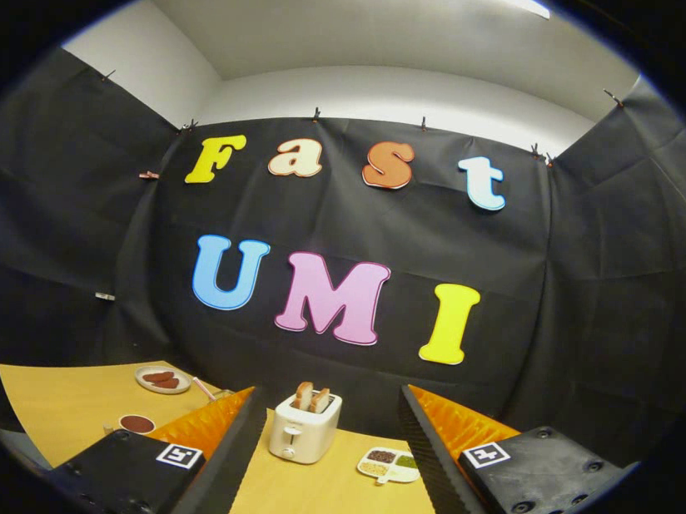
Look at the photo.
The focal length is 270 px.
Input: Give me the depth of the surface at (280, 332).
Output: About 857 millimeters
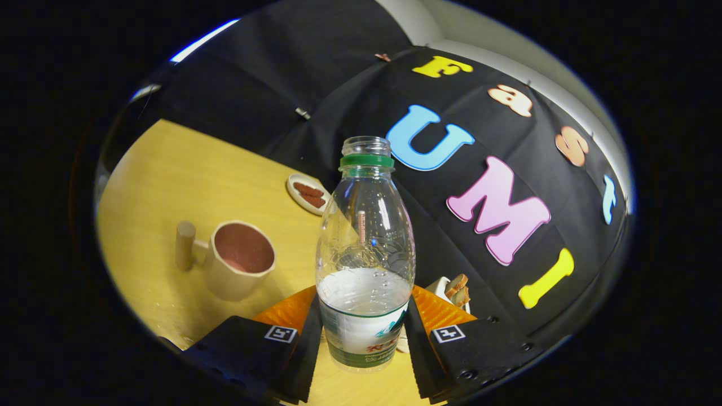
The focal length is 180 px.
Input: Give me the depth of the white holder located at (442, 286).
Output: About 334 millimeters
